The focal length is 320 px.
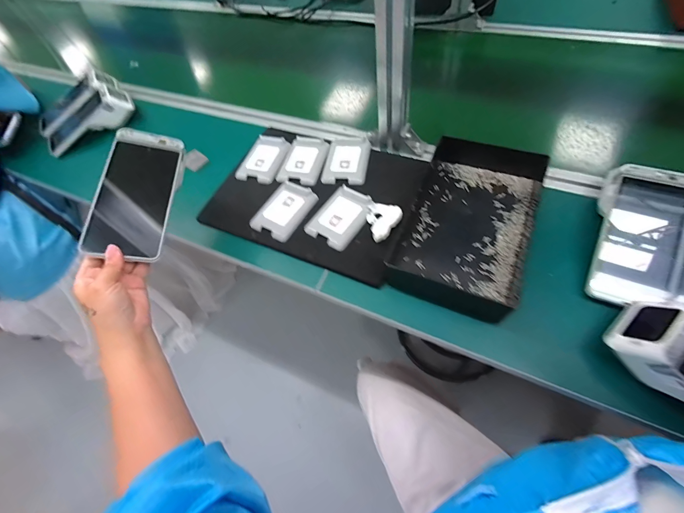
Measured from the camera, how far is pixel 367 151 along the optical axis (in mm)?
571

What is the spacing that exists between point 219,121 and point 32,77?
26.55 inches

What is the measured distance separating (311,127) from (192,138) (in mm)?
250

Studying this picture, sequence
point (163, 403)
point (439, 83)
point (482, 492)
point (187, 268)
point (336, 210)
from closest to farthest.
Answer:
point (482, 492) → point (163, 403) → point (336, 210) → point (439, 83) → point (187, 268)

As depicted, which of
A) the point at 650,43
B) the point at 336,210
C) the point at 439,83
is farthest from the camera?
the point at 439,83

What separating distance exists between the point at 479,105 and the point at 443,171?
0.325m

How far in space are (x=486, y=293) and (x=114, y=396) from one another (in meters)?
0.440

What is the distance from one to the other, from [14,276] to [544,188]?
3.713 feet

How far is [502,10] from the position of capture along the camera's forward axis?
0.853 meters

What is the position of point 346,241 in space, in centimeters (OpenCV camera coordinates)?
(0.7, -2.3, 47.9)

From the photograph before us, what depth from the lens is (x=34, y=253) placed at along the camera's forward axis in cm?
75.3

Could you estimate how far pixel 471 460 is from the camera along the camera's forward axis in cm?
52.2

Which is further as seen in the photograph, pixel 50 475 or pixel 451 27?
pixel 50 475

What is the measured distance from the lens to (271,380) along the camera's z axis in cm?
127.1

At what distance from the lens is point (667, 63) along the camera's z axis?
24.07 inches

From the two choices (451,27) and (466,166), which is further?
(451,27)

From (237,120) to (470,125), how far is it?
1.811 ft

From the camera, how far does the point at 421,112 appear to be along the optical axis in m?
0.823

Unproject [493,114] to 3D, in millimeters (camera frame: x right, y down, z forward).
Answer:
(349, -326, 727)

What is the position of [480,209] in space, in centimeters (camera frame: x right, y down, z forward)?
(21.4, -7.2, 48.6)

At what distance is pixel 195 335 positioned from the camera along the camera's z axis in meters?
1.278

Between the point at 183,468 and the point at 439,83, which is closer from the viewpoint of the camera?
the point at 183,468

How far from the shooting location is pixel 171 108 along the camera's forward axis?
73.2 centimetres
